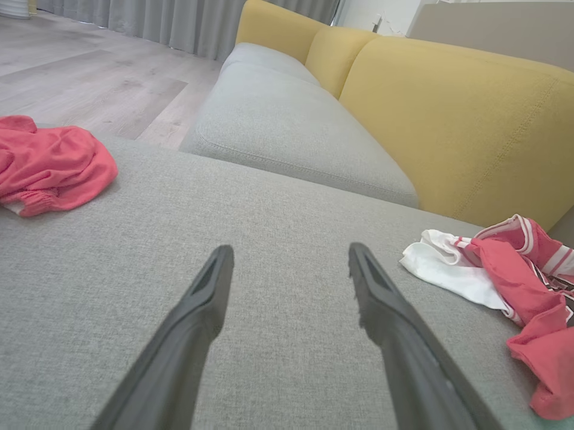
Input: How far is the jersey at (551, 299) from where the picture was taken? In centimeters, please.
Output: 26.7 centimeters
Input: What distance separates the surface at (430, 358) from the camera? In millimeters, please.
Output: 61 millimeters
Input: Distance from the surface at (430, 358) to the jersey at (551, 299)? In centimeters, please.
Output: 30.8 centimeters
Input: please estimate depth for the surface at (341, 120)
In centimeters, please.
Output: 92.7 centimeters
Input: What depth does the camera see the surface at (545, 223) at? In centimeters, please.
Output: 68.3 centimeters
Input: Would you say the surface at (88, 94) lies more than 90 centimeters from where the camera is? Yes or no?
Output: Yes
